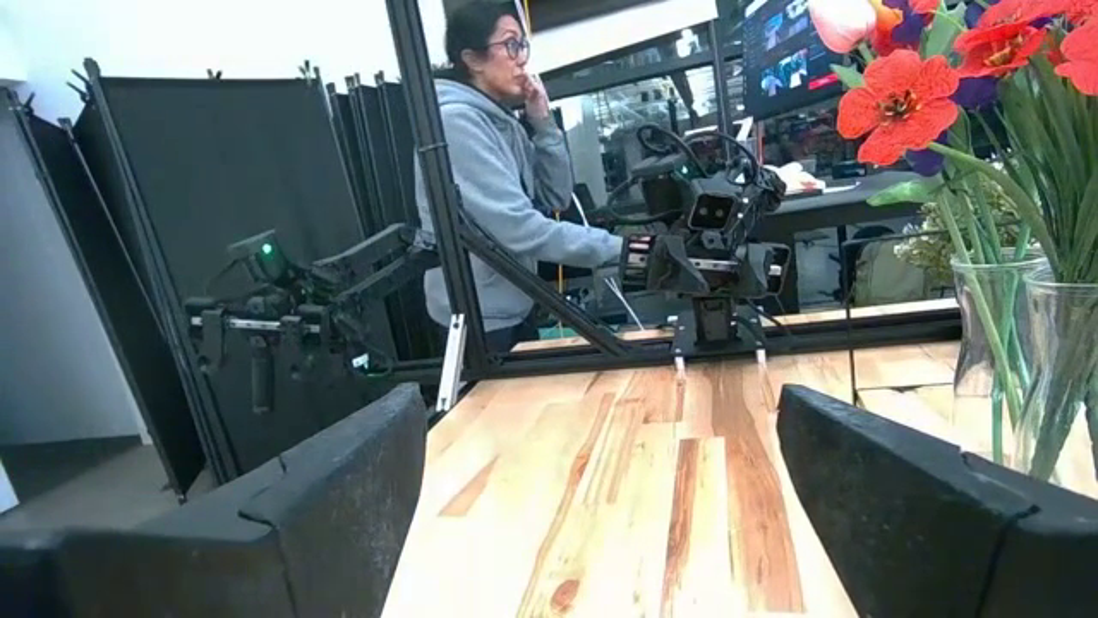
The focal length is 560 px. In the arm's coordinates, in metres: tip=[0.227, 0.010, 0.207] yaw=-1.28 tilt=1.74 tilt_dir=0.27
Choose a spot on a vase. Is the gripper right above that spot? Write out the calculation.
Vase: pixel (992, 359)
Spot straight below the gripper: below the image
Error right in the image: about 0.223 m
Error up in the image: about 0.198 m
Image right, in the arm's axes = (cos(yaw), sin(yaw)) = (cos(-1.28), sin(-1.28)) = (0.287, -0.958)
Image up, in the arm's axes = (-sin(yaw), cos(yaw)) = (0.958, 0.287)
Move = error right * image right + error up * image up = 0.223 * (0.287, -0.958) + 0.198 * (0.958, 0.287) = (0.254, -0.157) m
Target = tip + move = (0.227, 0.010) + (0.254, -0.157) = (0.481, -0.147) m
Length of the move = sqrt(0.254^2 + (-0.157)^2) = 0.299 m
Lined up (within 0.02 m)? 0.299 >= 0.02, so no
